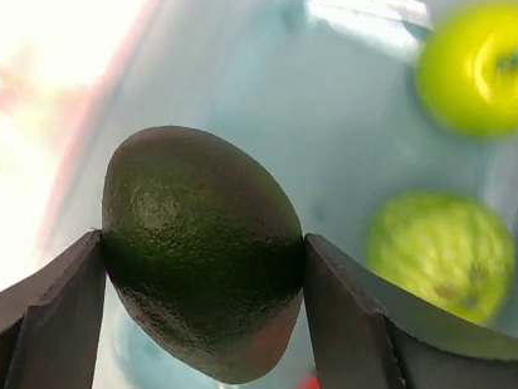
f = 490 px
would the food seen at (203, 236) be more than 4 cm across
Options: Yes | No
Yes

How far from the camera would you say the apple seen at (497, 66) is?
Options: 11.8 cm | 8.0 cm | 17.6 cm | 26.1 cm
26.1 cm

